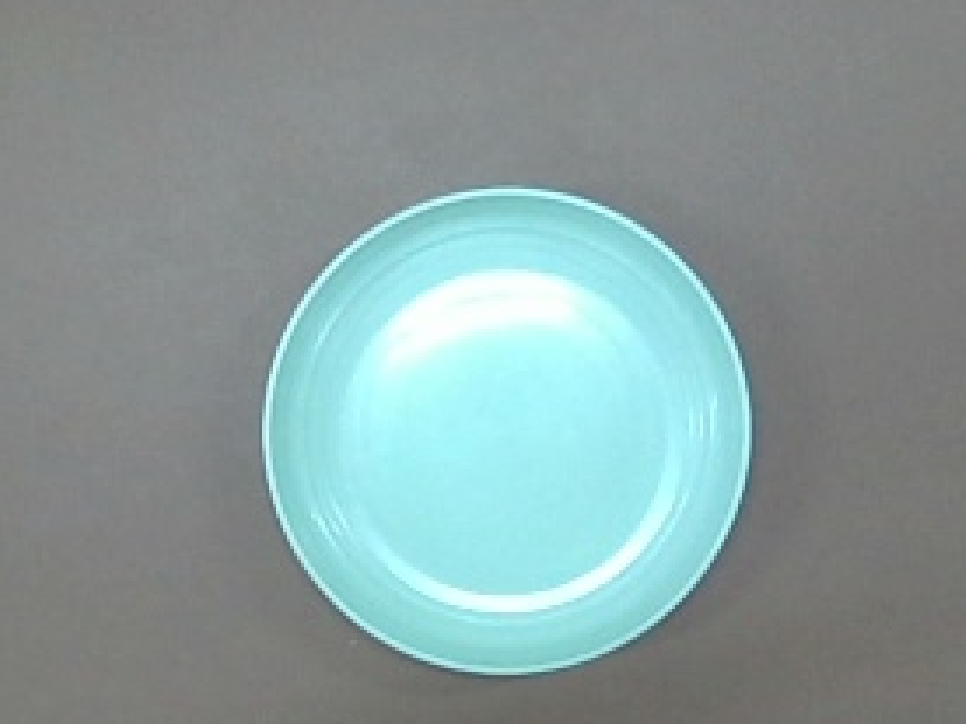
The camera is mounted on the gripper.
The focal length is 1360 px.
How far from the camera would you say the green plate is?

56.7 cm.

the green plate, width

19.7 cm.

